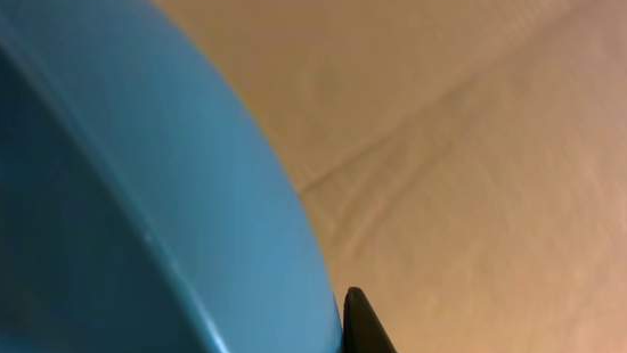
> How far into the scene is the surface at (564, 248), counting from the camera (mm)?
~374 mm.
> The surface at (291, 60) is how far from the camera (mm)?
~398 mm.
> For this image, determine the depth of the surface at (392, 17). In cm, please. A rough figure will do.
~35 cm.
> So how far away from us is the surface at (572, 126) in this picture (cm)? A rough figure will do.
~33 cm.
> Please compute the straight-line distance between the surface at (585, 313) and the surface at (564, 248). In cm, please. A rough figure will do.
~9 cm.
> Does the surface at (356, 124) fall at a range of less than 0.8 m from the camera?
Yes.
